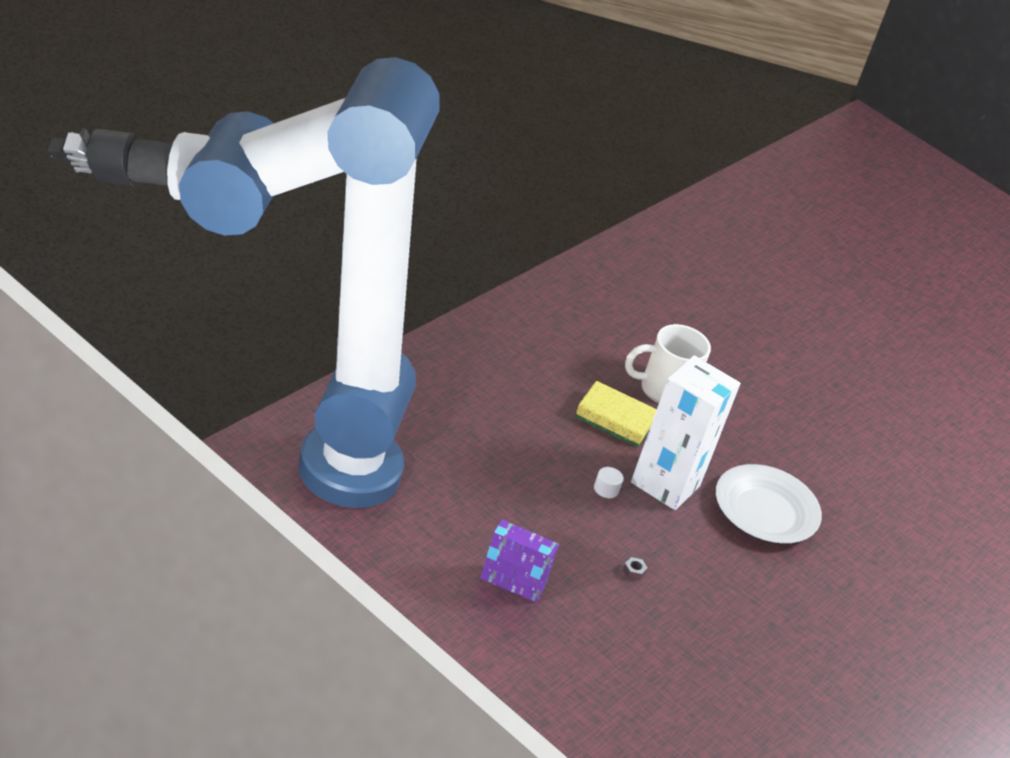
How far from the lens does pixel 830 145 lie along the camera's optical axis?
11.381 ft

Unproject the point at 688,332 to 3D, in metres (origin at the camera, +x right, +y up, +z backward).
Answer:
(0.260, 0.066, -2.846)

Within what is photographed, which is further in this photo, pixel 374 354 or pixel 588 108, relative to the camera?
pixel 588 108

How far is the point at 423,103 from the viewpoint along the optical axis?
2243 millimetres

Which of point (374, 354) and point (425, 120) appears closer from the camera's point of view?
point (425, 120)

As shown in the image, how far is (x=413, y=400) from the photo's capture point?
2.73 m

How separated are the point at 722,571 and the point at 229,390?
1607 millimetres

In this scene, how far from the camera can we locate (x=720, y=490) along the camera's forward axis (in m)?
2.71

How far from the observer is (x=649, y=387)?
2841 mm

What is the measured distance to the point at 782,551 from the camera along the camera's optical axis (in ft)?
8.75

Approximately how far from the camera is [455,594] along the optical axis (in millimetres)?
2479

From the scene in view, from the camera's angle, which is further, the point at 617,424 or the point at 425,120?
the point at 617,424

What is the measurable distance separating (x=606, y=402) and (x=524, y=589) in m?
0.39

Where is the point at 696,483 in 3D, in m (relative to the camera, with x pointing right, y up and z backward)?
(0.259, -0.141, -2.703)

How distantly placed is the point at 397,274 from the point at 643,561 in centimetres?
51.7

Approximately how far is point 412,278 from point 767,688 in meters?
2.05

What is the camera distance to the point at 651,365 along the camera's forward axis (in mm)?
2830
